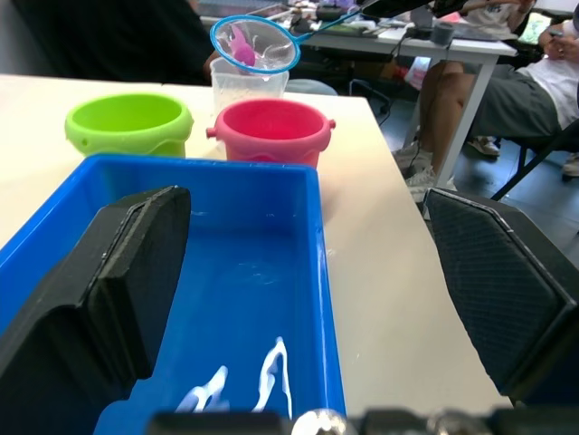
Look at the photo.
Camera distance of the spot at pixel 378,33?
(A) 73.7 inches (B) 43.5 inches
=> B
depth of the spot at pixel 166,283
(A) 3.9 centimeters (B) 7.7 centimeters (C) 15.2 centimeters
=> B
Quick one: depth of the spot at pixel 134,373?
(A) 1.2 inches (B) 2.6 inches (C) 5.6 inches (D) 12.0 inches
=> B
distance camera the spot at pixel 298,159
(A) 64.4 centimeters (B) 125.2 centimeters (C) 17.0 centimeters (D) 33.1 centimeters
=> D
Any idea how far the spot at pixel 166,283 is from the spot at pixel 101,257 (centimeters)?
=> 1.9 centimeters.
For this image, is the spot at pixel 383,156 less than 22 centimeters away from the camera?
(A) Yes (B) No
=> B
